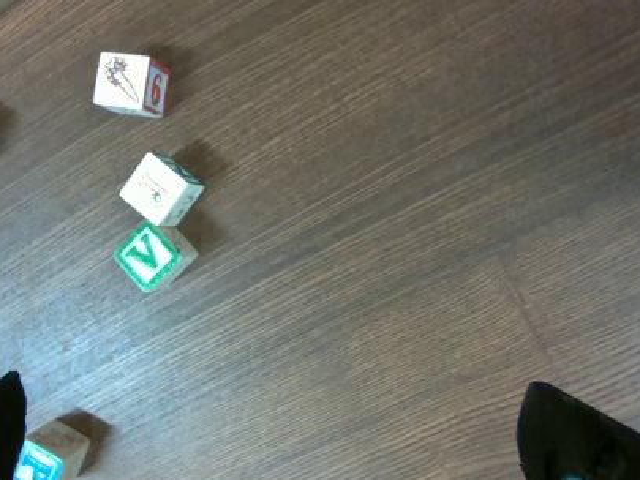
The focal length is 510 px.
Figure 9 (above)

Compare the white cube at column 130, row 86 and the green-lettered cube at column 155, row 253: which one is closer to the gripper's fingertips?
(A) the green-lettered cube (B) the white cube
A
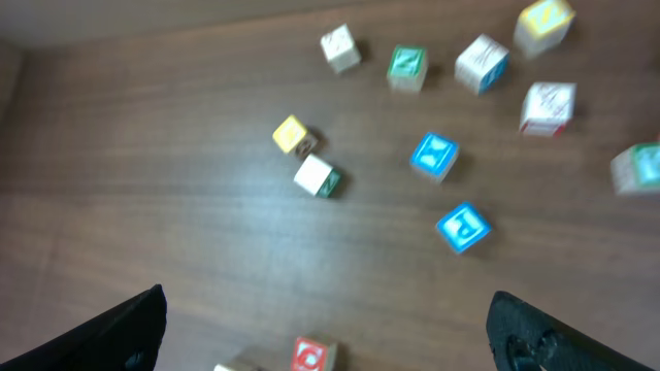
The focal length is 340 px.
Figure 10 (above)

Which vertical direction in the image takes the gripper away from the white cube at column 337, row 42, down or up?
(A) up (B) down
B
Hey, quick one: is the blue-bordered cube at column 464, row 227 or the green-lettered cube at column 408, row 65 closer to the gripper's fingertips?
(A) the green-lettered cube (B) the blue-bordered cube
B
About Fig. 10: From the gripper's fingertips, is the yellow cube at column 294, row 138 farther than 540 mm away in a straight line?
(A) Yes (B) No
B
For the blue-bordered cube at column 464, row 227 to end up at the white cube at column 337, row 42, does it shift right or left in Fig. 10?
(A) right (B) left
B
